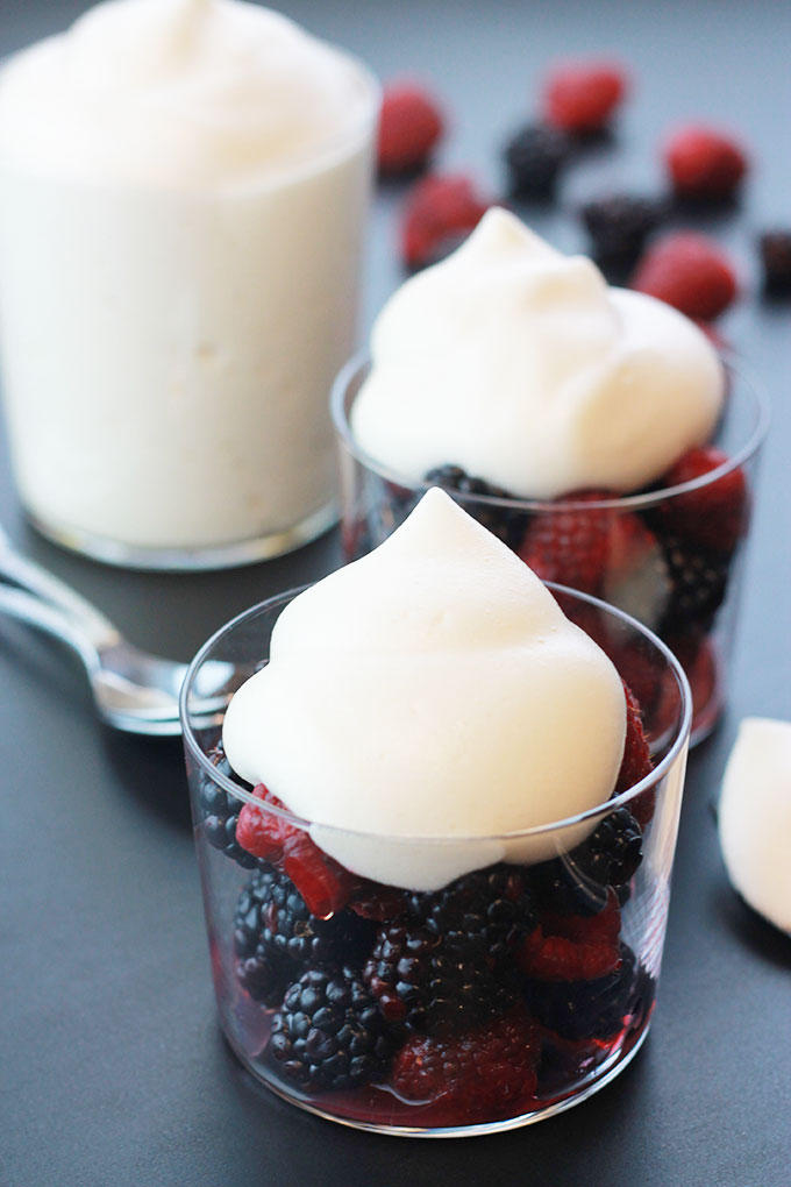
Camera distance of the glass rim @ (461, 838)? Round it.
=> approximately 41 cm
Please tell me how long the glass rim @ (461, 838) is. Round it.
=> approximately 8 cm
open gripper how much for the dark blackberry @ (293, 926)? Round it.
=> approximately 2 cm
